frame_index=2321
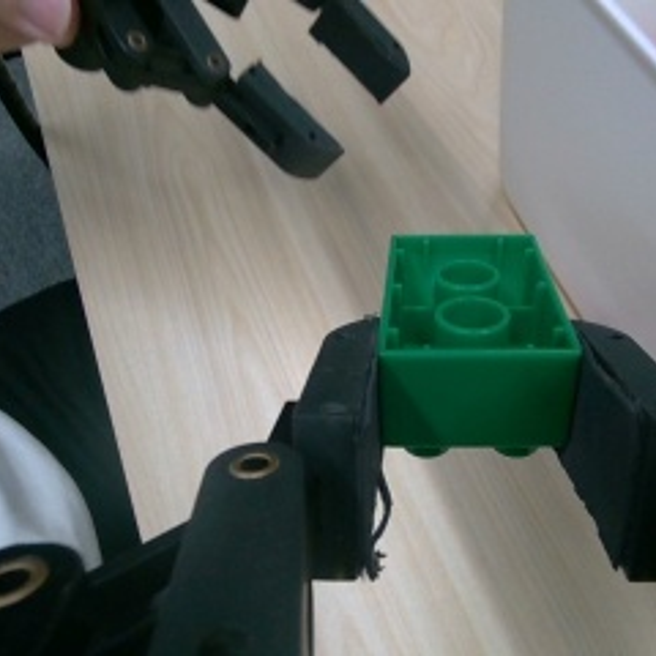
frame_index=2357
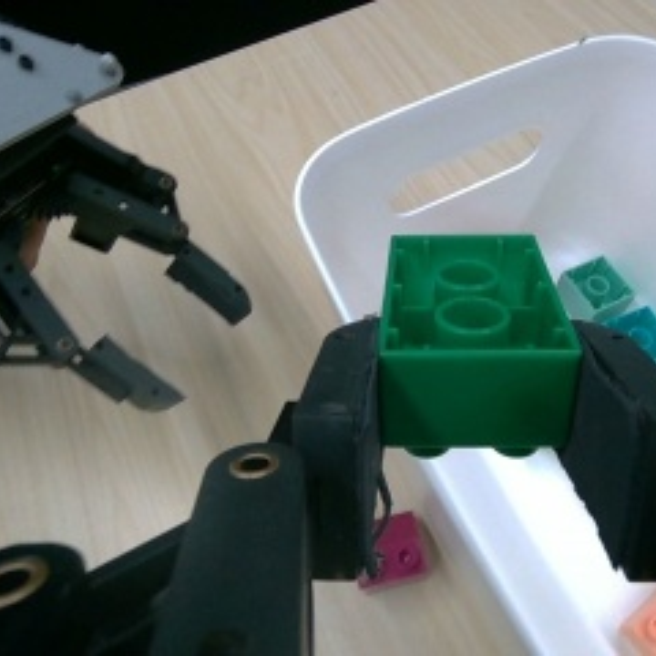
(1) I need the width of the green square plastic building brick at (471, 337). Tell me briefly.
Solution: About 3.0 centimetres, judging by the image.
